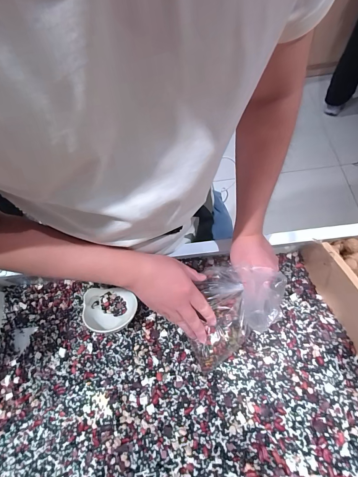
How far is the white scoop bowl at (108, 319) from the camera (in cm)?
53.5
